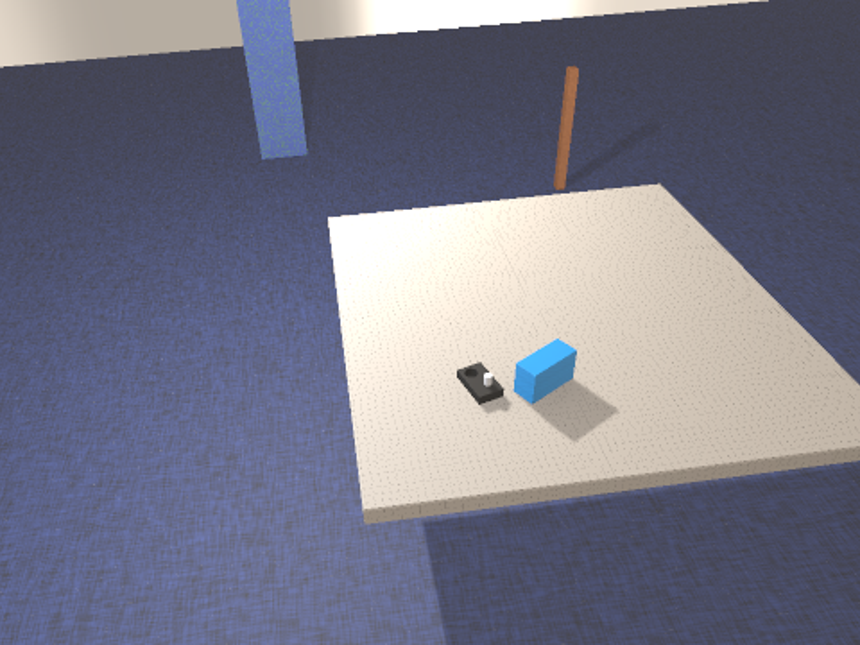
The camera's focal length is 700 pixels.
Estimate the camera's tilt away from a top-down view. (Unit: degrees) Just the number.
53
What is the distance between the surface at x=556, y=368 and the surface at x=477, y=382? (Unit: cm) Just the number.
11.5
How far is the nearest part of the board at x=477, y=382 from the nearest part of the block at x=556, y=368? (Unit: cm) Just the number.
1.9
